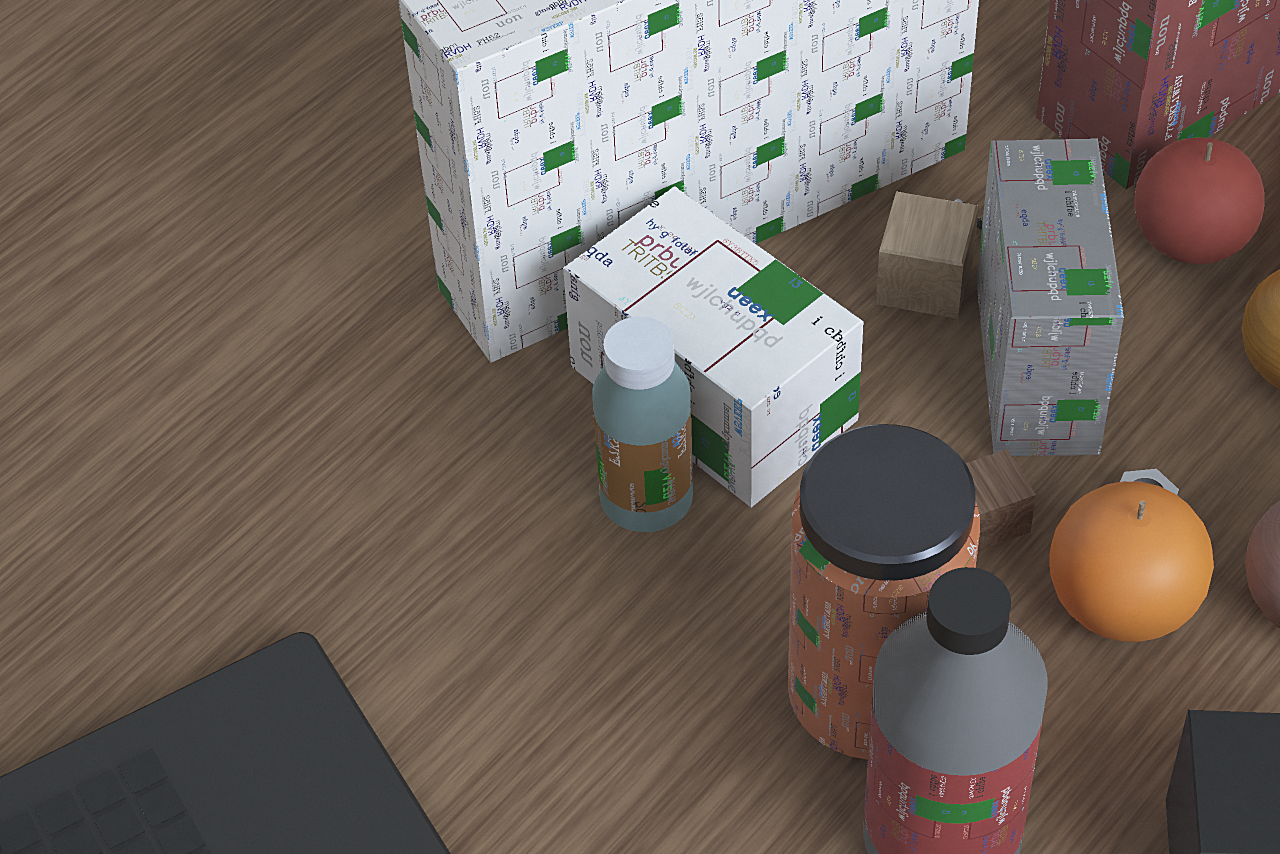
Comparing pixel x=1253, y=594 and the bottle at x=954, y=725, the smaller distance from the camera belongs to the bottle at x=954, y=725.
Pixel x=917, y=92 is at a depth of 1.27 metres.
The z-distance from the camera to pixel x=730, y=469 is 1.18 metres.
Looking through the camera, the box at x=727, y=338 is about 1.16 metres away.
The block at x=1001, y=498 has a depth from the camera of 1.15 metres.
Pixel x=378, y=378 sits 1.24 metres from the camera.
